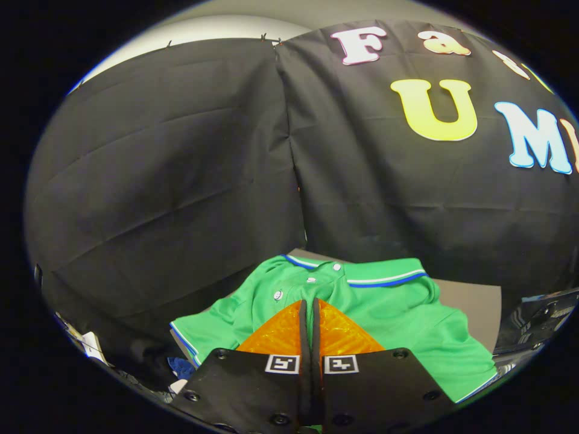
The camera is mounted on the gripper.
Question: Depth reading at point 352,129?
Answer: 0.678 m from the camera.

Question: Depth reading at point 351,108?
Answer: 0.645 m from the camera.

Question: Depth reading at point 396,131?
Answer: 0.587 m from the camera.

Question: Depth reading at point 467,166?
Answer: 0.455 m from the camera.

Question: Depth reading at point 406,91?
Answer: 0.498 m from the camera.

Question: Depth reading at point 231,286?
Answer: 0.720 m from the camera.

Question: Please report the distance between the lens and point 266,253.
Answer: Estimated at 0.797 m.

